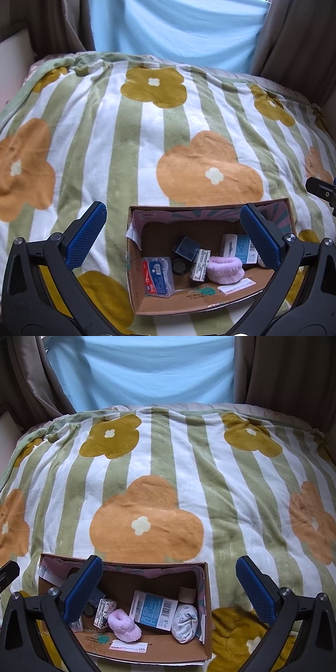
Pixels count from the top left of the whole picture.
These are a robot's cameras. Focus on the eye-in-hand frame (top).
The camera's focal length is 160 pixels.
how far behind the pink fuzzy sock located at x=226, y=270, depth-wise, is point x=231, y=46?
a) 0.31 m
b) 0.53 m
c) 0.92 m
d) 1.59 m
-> b
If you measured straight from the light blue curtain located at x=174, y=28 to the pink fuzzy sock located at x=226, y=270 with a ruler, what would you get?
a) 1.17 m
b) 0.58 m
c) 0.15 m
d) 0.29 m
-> a
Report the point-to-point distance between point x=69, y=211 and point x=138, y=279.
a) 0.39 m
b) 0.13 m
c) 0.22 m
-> c
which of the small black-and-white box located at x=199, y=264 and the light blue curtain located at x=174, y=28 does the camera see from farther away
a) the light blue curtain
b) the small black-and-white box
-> a
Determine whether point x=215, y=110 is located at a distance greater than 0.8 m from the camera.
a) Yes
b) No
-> b
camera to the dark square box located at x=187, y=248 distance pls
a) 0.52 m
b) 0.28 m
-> b
